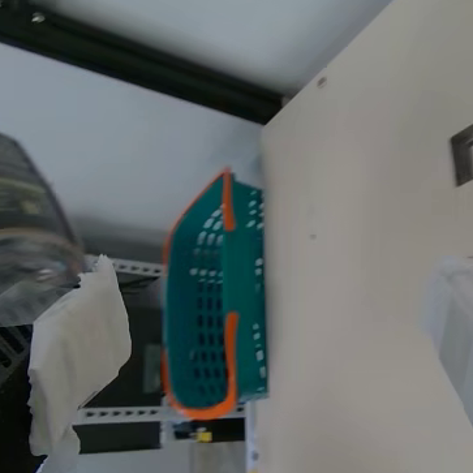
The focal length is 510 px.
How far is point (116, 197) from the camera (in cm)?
115.1
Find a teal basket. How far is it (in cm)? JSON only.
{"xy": [244, 291], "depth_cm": 73.8}
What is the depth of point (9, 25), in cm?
59.8
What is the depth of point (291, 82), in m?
0.775
